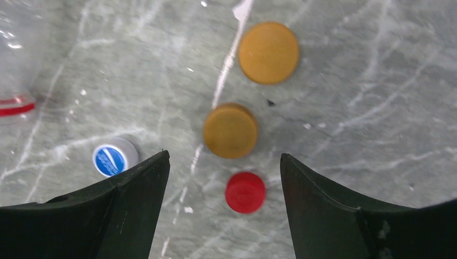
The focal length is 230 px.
(1) If a flashlight at the blue cap at (x=112, y=159) were aimed straight at the red cap at (x=245, y=192), which way across the photo would its beam point, right or left?
Solution: Right.
(2) Which side of centre, left or right, is the only one the blue cap at (x=112, y=159) is present in?
Solution: Left.
